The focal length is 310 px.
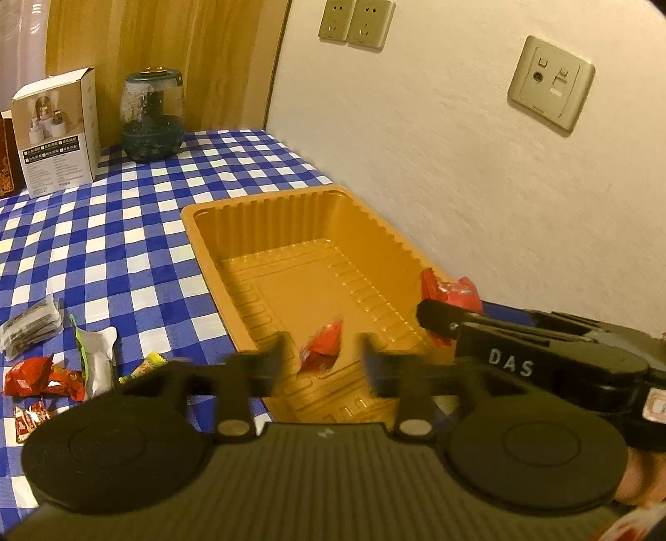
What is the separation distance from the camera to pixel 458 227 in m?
0.377

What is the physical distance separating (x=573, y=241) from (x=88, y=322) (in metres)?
0.508

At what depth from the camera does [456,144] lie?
346mm

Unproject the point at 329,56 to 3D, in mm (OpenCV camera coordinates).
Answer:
(10, -376, 477)

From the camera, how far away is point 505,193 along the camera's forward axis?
0.310 m

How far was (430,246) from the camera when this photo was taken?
42.2 centimetres

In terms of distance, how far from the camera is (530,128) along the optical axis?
10.25 inches

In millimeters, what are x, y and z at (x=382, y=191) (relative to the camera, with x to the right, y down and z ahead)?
(92, -112, 470)

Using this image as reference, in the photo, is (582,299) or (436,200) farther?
(436,200)

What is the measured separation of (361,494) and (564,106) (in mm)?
359

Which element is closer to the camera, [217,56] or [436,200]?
[436,200]

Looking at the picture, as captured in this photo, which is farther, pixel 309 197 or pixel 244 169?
pixel 244 169

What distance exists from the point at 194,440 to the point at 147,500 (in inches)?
0.75

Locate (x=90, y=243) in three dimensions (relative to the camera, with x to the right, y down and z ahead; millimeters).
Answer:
(-297, -25, 314)

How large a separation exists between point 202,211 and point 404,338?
0.250 metres

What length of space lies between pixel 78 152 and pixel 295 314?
1.432 ft

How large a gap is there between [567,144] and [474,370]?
298mm

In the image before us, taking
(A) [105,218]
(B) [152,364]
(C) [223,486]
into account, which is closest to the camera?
(C) [223,486]

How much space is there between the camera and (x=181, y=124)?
495 millimetres

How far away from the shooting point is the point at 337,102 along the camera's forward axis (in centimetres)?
49.6

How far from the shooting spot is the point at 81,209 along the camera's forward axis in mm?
356

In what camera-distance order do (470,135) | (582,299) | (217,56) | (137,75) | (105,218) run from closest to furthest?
(582,299)
(470,135)
(105,218)
(137,75)
(217,56)

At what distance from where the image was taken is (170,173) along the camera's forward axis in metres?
0.471
